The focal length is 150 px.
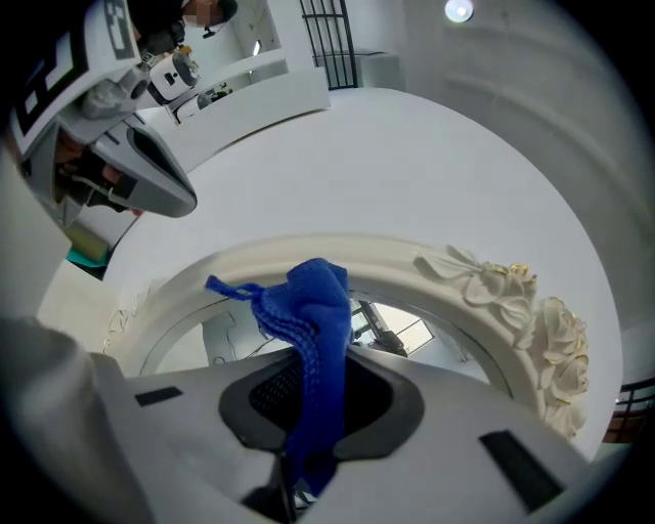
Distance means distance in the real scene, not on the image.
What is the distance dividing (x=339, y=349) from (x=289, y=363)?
0.094 feet

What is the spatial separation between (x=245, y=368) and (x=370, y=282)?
0.324 ft

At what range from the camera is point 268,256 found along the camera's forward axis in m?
0.138

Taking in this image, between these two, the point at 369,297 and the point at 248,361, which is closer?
the point at 248,361

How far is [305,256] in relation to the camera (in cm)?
13.1

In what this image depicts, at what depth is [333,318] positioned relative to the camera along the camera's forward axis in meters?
0.086

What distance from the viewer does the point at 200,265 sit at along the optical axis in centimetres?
15.2

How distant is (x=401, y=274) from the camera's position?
10.9 cm

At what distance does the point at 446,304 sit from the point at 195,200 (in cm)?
22.6

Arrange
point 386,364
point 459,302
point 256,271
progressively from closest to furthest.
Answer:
point 386,364
point 459,302
point 256,271

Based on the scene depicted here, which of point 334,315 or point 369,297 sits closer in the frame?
point 334,315

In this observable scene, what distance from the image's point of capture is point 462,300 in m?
0.090

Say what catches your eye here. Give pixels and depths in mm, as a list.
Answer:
- blue knitted cloth [312,306]: 91 mm

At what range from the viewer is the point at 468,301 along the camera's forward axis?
0.087 m

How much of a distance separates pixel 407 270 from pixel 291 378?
105 mm

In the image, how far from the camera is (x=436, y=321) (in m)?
0.114

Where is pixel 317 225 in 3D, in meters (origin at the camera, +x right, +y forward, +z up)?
(-0.011, 0.152, 0.041)

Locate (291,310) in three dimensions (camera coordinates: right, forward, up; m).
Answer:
(-0.023, 0.094, -0.028)
